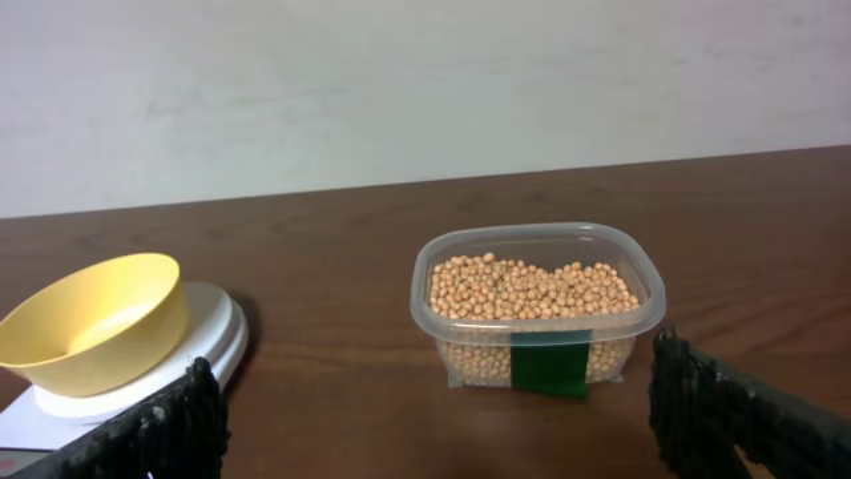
<question>Is the pixel column number of the white scale near (45, 419) higher than that of the image's centre column?</question>
<answer>no</answer>
<question>To protect a centred gripper from the pale yellow bowl near (122, 305), on which side should a bumper pad go, left or right?</question>
<answer>left</answer>
